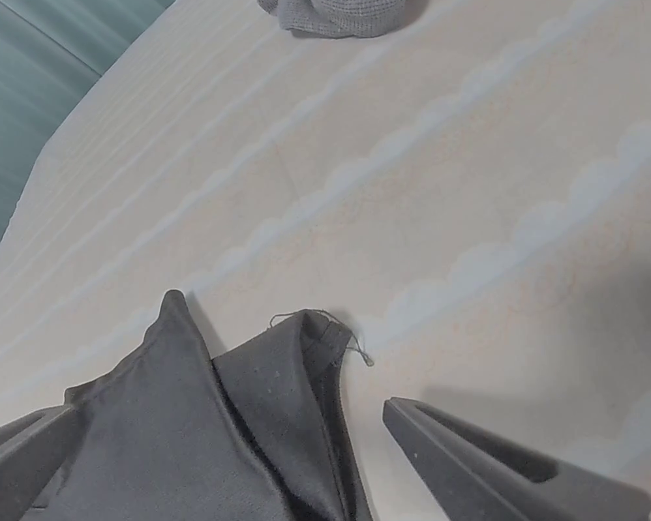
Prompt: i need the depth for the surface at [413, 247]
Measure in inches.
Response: Measured from the camera, the surface at [413, 247] is 5.8 inches away.

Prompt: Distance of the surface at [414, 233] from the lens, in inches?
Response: The estimated depth of the surface at [414, 233] from the camera is 5.9 inches.

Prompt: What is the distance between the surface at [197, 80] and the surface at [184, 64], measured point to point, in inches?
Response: The straight-line distance between the surface at [197, 80] and the surface at [184, 64] is 4.2 inches.

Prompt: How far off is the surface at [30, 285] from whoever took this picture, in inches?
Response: The depth of the surface at [30, 285] is 14.9 inches.

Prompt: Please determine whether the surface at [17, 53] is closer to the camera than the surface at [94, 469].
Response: No

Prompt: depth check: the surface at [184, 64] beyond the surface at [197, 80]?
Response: Yes

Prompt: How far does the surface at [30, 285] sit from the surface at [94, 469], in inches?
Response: A straight line from the surface at [94, 469] to the surface at [30, 285] would be 14.9 inches long.

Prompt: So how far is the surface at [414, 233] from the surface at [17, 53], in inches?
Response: The distance from the surface at [414, 233] to the surface at [17, 53] is 69.5 inches.

